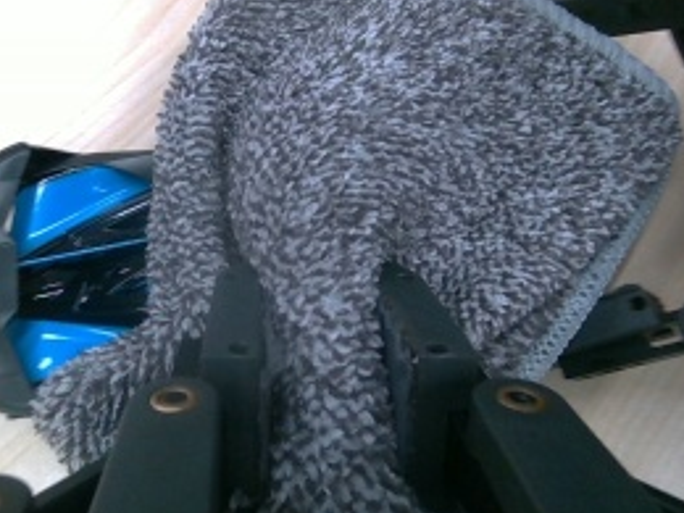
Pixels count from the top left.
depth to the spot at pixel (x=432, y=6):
0.11 metres
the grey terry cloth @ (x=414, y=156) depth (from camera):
0.10 metres
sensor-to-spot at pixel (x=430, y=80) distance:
0.11 metres
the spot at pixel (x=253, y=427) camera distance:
0.07 metres
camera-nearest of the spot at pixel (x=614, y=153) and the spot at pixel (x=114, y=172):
the spot at pixel (x=614, y=153)
